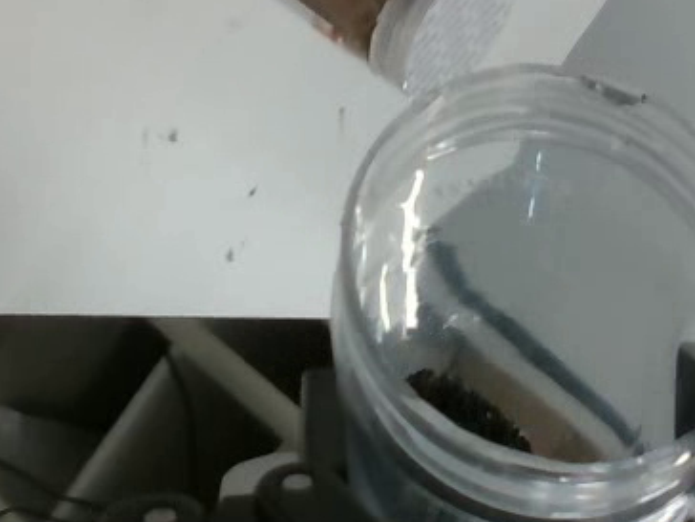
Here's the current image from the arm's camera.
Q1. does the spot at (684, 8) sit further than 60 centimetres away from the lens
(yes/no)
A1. yes

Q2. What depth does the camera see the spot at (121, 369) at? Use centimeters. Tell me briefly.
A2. That's 175 centimetres.

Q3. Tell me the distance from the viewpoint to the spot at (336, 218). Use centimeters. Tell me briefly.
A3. Estimated at 75 centimetres.

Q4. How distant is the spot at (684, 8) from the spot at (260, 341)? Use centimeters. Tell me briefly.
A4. I get 66 centimetres.

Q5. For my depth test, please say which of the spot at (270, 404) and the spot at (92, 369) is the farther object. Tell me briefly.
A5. The spot at (92, 369) is the more distant one.

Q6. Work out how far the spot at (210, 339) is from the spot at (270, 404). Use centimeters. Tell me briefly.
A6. Around 11 centimetres.

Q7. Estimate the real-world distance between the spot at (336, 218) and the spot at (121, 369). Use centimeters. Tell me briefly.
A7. Straight line: 107 centimetres.

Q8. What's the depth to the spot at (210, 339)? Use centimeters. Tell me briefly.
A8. Looks like 136 centimetres.

